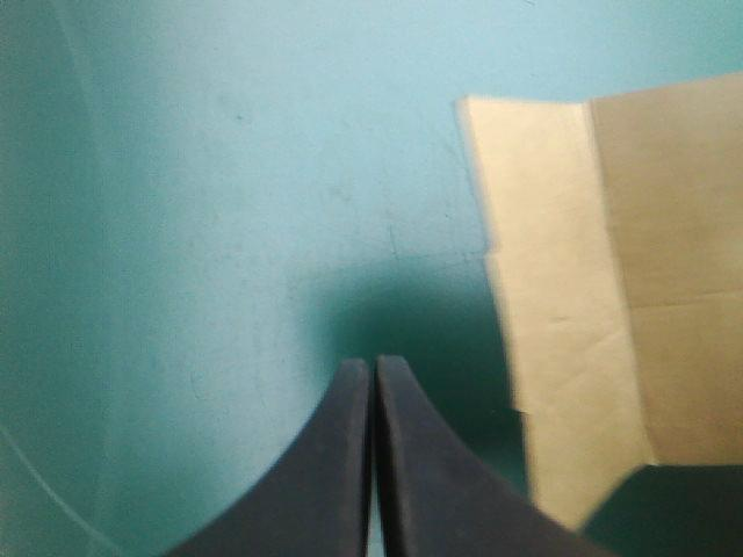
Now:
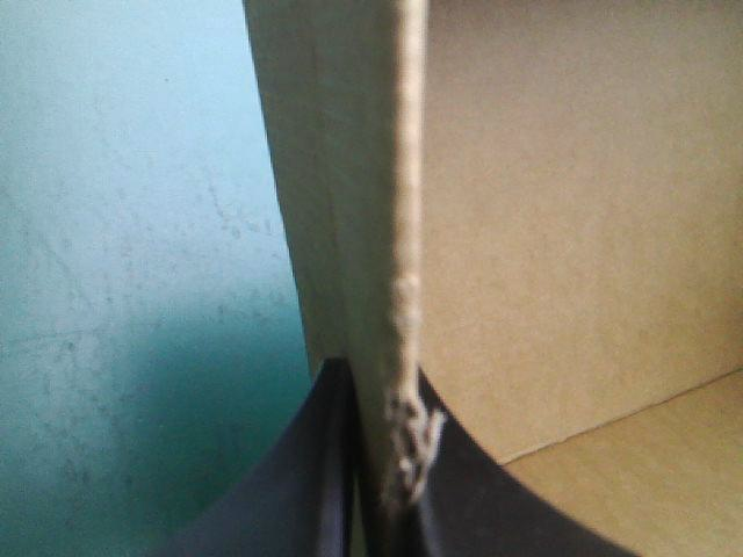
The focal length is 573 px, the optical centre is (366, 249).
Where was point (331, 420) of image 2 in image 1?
on the gripper
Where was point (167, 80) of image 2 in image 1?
[540, 77]
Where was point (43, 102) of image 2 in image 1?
[469, 91]
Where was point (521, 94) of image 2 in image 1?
out of view
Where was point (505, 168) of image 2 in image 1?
out of view
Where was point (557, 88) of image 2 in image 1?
out of view
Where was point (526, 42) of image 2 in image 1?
out of view
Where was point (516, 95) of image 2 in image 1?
out of view
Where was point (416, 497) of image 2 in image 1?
on the gripper
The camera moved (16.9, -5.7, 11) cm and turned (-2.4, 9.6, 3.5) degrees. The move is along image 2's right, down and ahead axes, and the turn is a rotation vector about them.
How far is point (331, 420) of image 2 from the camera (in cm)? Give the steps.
In image 1: it moves with the camera, so can't triangulate
Depth by eye ≈ 9.0 cm
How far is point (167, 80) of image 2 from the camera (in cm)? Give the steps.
In image 1: (540, 77)
Lens distortion: small
With the camera's turn undone = (540, 77) rotated by (2.4, -9.6, -3.5) degrees = (430, 50)
Parallax in x = 430 - 167 = 263 px
Pixels from centre = 430 - 366 = 64 px
Depth = (focal length × move right - pixels from centre × move ahead) / parallax = (573 × 16.9 - 64 × 11) / 263 = (9683.7 - 704) / 263 = 8979.7 / 263 = 34.1 cm
